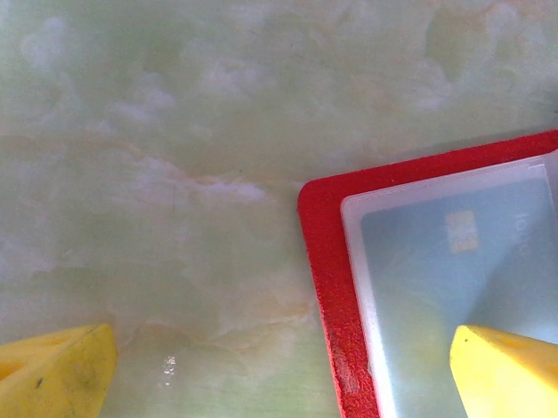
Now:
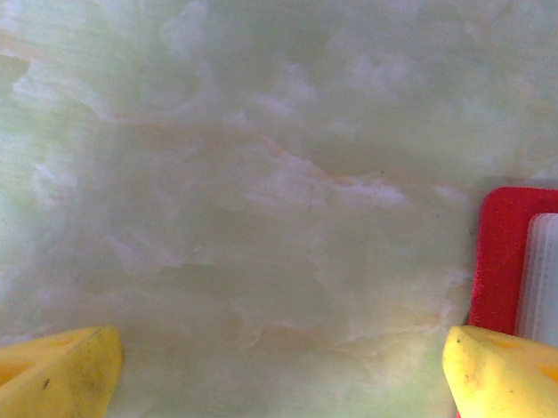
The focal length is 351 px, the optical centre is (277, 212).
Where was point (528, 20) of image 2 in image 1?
[366, 27]
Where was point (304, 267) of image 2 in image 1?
[172, 264]
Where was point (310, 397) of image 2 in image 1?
[187, 393]
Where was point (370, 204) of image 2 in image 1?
[232, 201]
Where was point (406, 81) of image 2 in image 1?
[258, 85]
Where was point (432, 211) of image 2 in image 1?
[291, 205]
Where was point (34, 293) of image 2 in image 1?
out of view
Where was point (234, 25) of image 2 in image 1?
[92, 39]
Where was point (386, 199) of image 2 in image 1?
[247, 196]
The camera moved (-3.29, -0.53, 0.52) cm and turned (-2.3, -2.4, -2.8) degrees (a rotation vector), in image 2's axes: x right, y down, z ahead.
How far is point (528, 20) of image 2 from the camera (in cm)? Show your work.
Match in image 1: (366, 27)
Lens distortion: small
Without the rotation = (366, 27) rotated by (2.3, 2.4, 2.8) degrees = (394, 11)
Disparity in x = 394 - 528 = -134 px
Pixels from centre = 394 - 277 = 117 px
Depth = (focal length * move right - pixels from centre * move ahead) / disparity = (351 * (-3.29) - 117 * 0.52) / (-134) = (-1154.79 - 60.84) / (-134) = -1215.63 / (-134) = 9.1 cm
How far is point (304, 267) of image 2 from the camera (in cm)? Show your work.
Match in image 1: (172, 264)
Lens distortion: small
Without the rotation = (172, 264) rotated by (2.3, 2.4, 2.8) degrees = (186, 244)
Disparity in x = 186 - 304 = -118 px
Pixels from centre = 186 - 277 = -91 px
Depth = (focal length * move right - pixels from centre * move ahead) / disparity = (351 * (-3.29) - (-91) * 0.52) / (-118) = (-1154.79 - (-47.32)) / (-118) = -1107.47 / (-118) = 9.4 cm
